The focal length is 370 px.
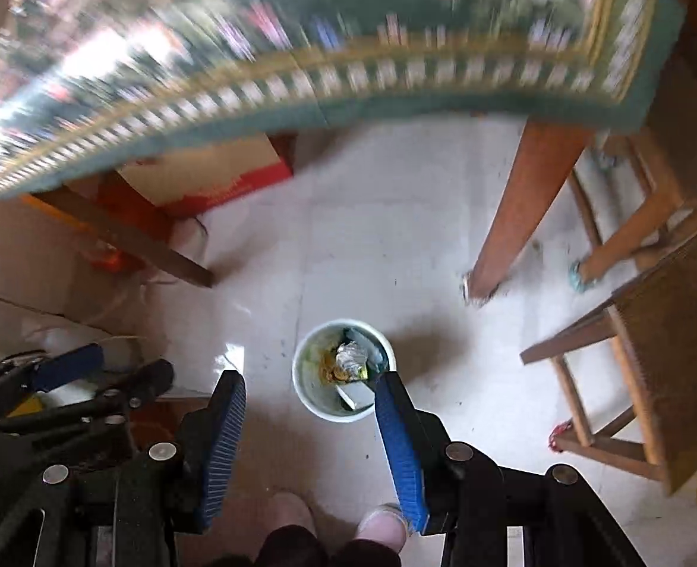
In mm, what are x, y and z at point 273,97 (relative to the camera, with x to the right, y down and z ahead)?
(-44, -116, 205)

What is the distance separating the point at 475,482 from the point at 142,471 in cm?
7.4

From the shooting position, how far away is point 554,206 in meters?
0.811

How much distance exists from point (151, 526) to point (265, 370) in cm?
81.5

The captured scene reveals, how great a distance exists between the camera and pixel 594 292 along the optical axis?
2.423 ft

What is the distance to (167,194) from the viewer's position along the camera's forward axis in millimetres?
864

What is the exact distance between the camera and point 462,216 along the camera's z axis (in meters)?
0.848

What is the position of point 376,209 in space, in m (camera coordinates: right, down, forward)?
(0.071, -0.181, 0.892)

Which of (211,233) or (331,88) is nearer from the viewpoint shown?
(331,88)

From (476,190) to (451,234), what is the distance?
14.1 centimetres

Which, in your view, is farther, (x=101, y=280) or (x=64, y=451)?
(x=101, y=280)

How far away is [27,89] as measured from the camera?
171 millimetres

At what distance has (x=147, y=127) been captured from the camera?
22.8cm

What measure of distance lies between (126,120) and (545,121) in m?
0.293

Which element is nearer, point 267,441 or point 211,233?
point 267,441

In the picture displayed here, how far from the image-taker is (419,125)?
3.087ft

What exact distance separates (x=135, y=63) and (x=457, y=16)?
18.1 cm

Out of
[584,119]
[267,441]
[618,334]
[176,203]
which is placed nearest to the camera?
[584,119]

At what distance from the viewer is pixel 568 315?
2.426ft

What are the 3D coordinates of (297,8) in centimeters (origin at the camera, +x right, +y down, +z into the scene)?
(-2.0, -13.2, 13.9)

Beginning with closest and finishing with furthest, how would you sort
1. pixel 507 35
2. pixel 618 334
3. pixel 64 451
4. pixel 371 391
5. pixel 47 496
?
pixel 47 496 < pixel 64 451 < pixel 507 35 < pixel 618 334 < pixel 371 391

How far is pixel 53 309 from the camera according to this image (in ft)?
2.700

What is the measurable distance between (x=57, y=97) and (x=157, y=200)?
0.762m
